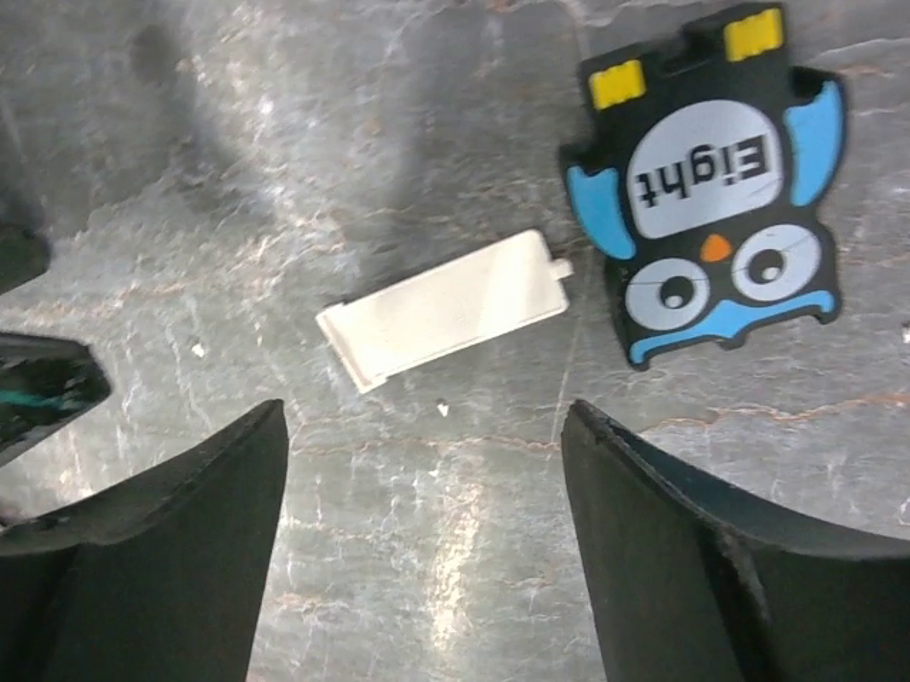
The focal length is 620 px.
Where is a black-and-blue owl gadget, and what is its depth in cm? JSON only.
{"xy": [699, 175], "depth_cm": 12.4}
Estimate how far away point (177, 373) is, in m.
0.18
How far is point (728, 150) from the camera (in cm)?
12.1
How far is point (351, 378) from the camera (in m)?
0.18
